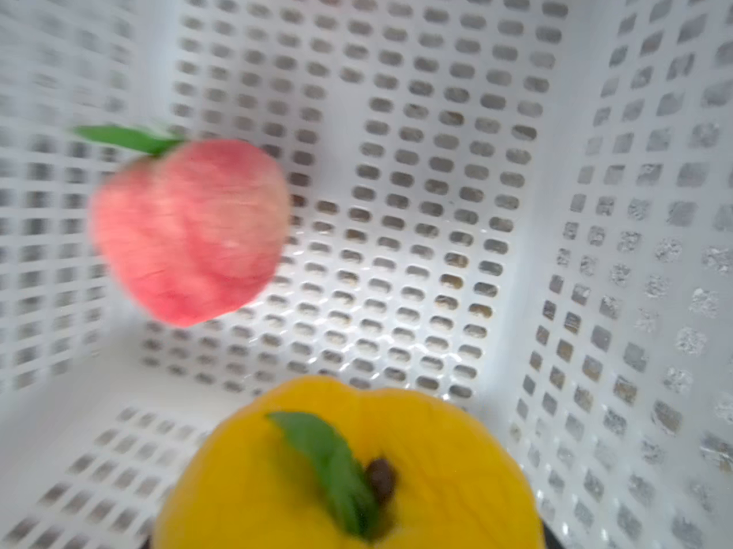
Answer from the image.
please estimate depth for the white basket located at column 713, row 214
It's about 11.0 centimetres away.
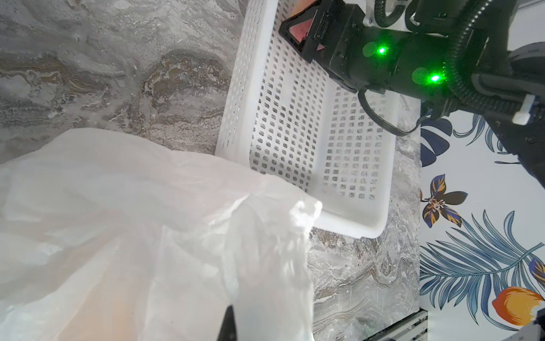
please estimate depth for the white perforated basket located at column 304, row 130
It's about 42.8 centimetres away.
